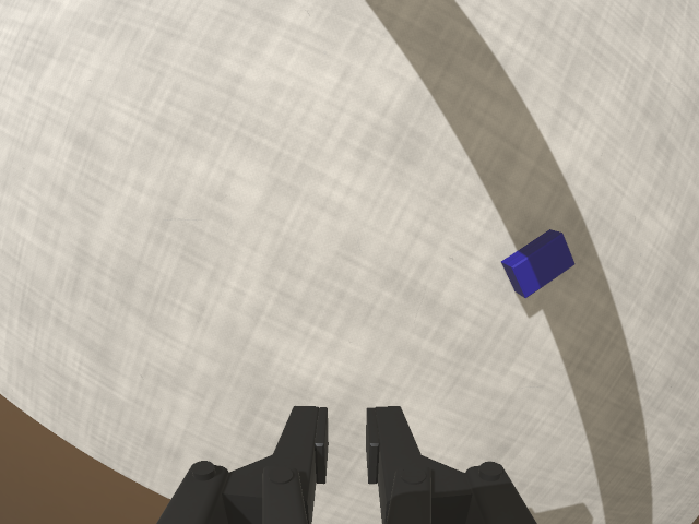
> Given 10 centimetres, is the block @ [538, 263] nearer the camera than that? Return a boolean.
false
> Given 60 centimetres, is pixel [569, 374] nearer the camera than that? Return a boolean.
true
> Given 11 centimetres, is pixel [630, 278] nearer the camera than that? Return a boolean.
false
> Given 9 centimetres, is pixel [399, 61] nearer the camera than that? Return a boolean.
false
